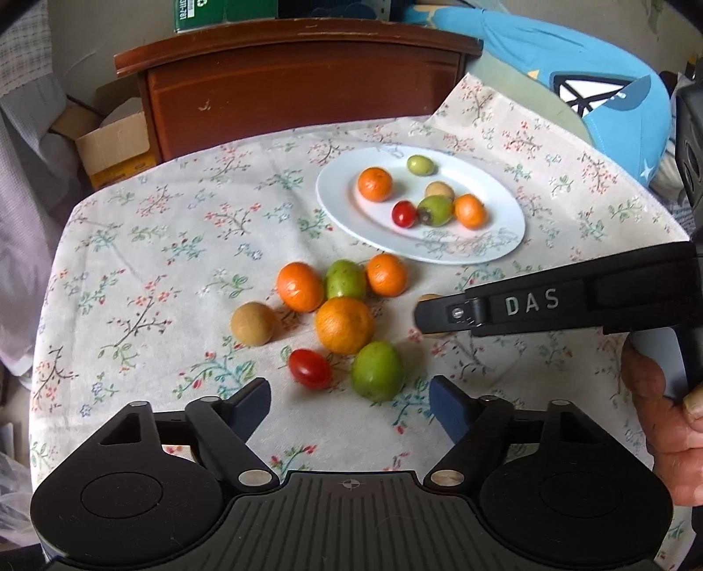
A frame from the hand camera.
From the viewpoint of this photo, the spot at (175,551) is 3.6cm away.
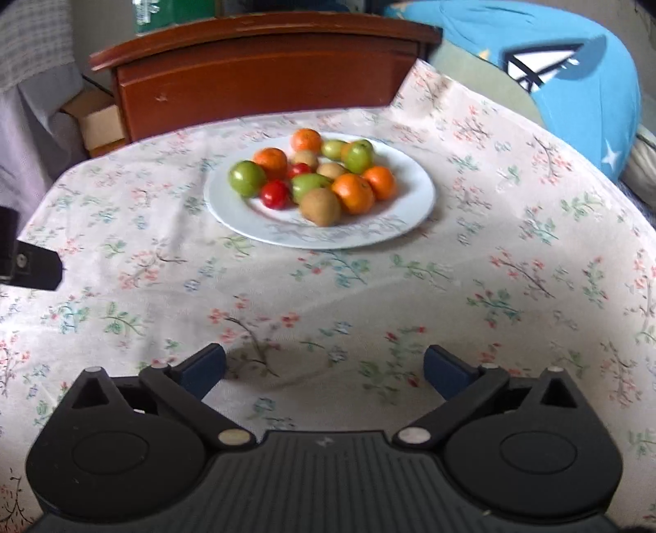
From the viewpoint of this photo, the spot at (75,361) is 14.0cm away.
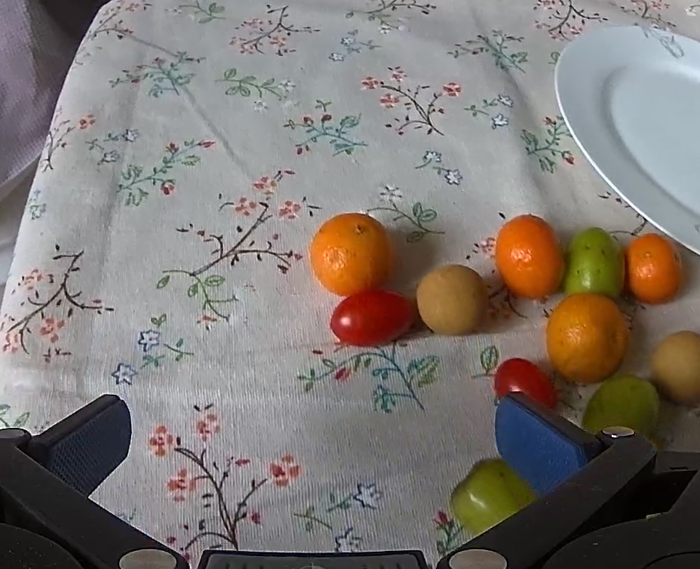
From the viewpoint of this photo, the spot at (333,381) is 20.3cm away.
